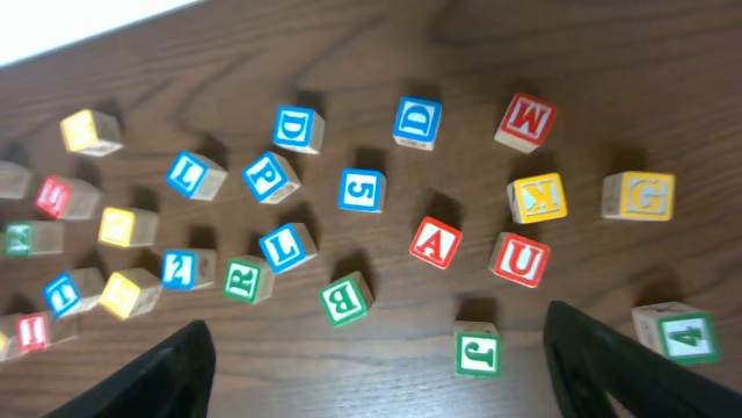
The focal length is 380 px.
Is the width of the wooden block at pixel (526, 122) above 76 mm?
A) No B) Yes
A
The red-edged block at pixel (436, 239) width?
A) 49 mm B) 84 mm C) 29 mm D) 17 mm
C
